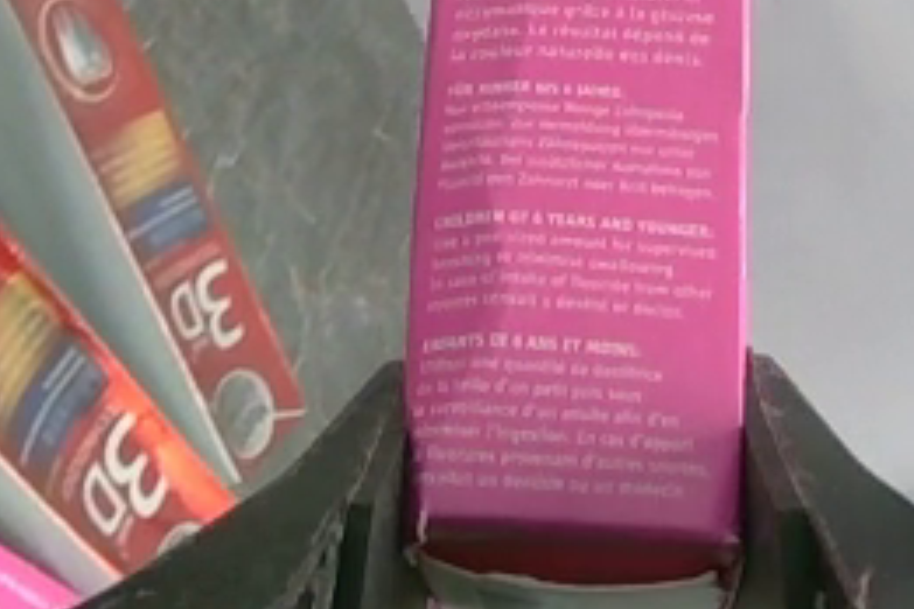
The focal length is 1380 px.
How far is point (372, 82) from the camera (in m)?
0.710
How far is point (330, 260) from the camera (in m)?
0.615
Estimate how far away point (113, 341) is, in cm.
42.3
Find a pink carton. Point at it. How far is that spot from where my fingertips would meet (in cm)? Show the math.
Where the fingertips would meet: at (583, 386), depth ≈ 14.9 cm
Pink carton: at (583, 208), depth ≈ 12.9 cm
Ahead = object depth − fingertip depth = 12.9 − 14.9 = -2.0 cm
Right of the fingertips ≈ 0.0 cm
Down from the fingertips ≈ -1.9 cm
Total distance = √(ahead² + right² + down²) = √((-2.0)² + 0.0² + (-1.9)²) = 2.8 cm
